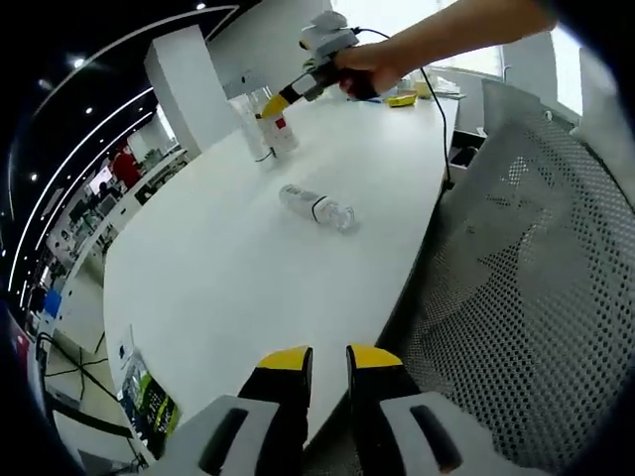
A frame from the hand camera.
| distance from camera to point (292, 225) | 11 in |
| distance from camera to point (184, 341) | 8 in |
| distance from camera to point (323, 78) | 9 in |
